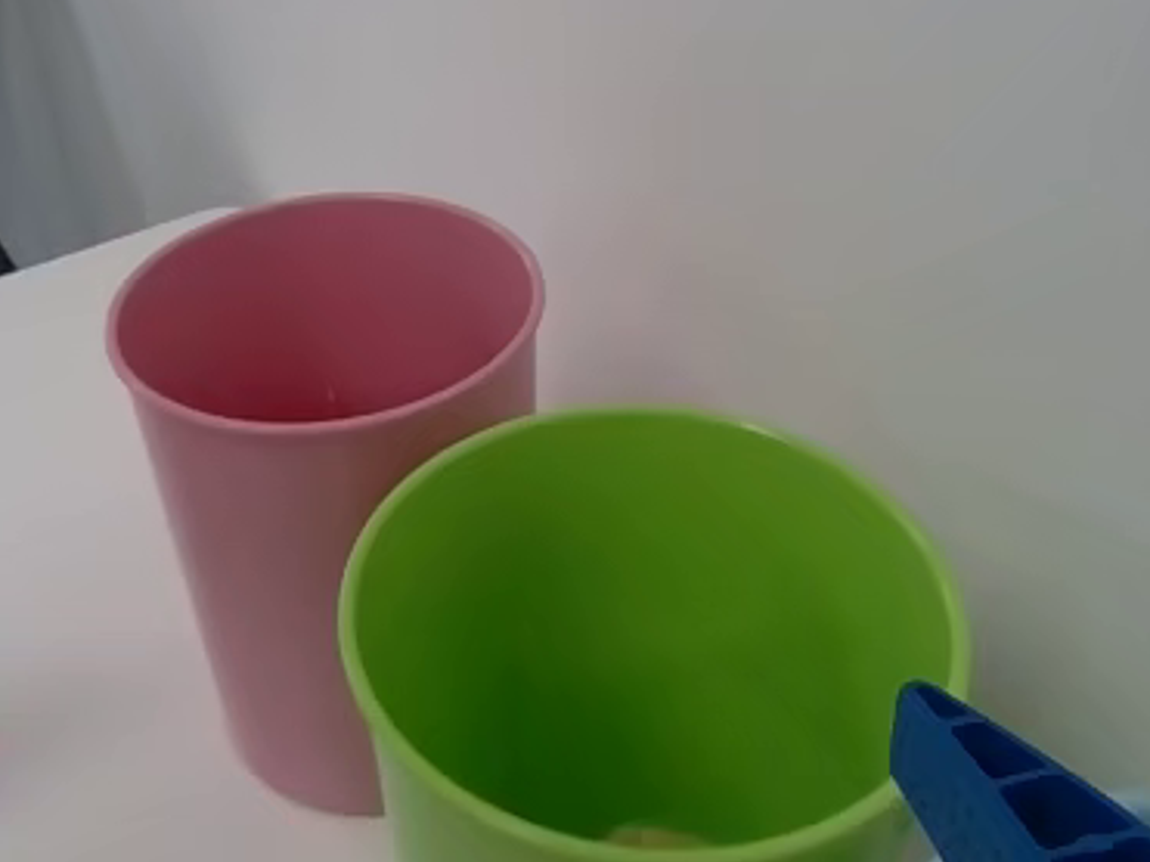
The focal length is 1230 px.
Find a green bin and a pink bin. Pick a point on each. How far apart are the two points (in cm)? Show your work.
Green bin: at (522, 649), depth ≈ 43.6 cm
Pink bin: at (271, 389), depth ≈ 56.5 cm
Difference in the image plane ≈ 14.1 cm
Depth difference = 56.5 - 43.6 = 12.9 cm
Total distance = √(difference in the image plane² + depth difference²) = √(14.1² + 12.9²) = 19.1 cm
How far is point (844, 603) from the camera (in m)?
0.38
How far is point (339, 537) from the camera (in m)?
0.42
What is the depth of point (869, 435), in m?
0.48
